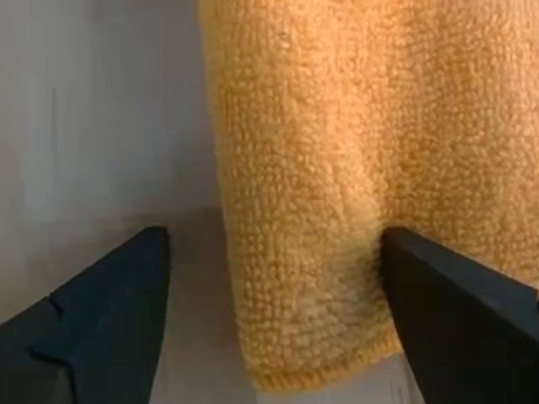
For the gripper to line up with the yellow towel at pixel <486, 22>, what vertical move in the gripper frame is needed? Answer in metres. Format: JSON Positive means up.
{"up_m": 0.044}
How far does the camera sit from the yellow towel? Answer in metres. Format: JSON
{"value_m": 0.106}
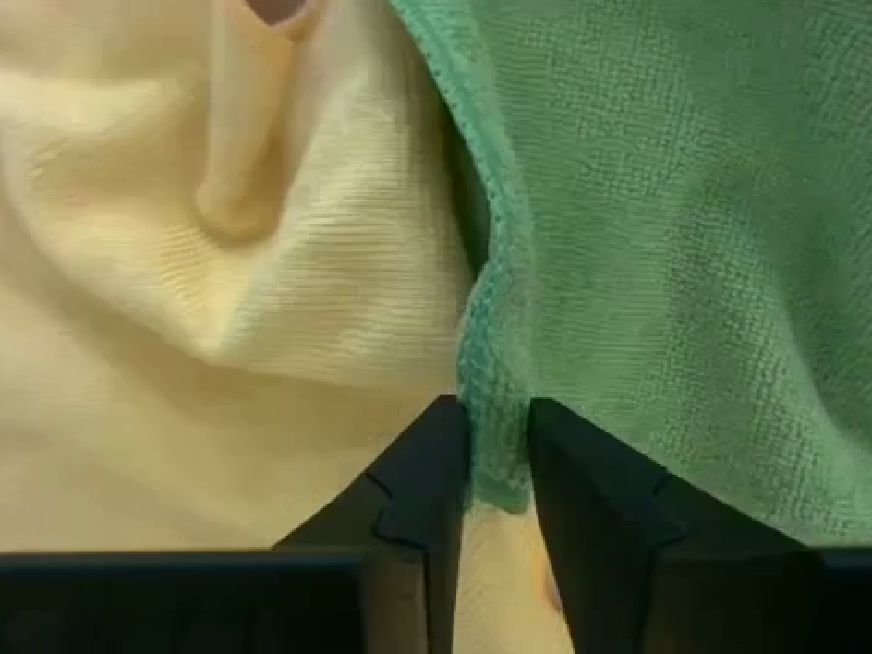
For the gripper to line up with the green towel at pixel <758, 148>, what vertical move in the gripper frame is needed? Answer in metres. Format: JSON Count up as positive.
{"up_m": 0.045}
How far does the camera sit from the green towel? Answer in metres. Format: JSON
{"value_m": 0.123}
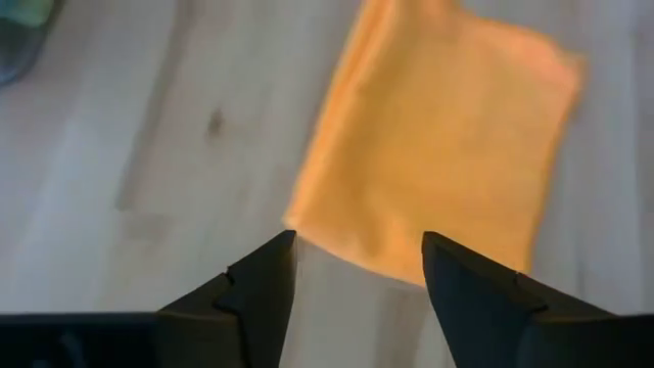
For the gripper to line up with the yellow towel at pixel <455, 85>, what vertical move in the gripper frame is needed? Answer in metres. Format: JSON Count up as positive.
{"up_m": 0.043}
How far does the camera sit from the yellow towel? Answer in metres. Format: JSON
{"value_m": 0.233}
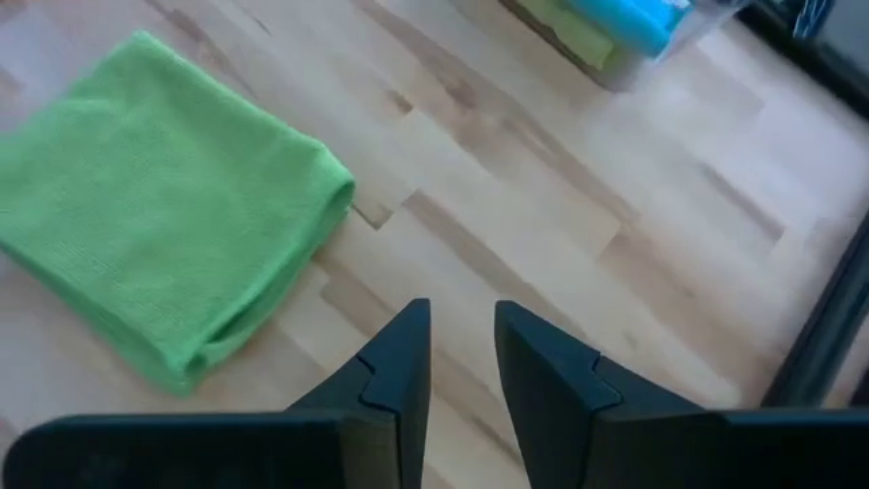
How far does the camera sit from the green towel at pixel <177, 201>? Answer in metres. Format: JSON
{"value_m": 0.272}
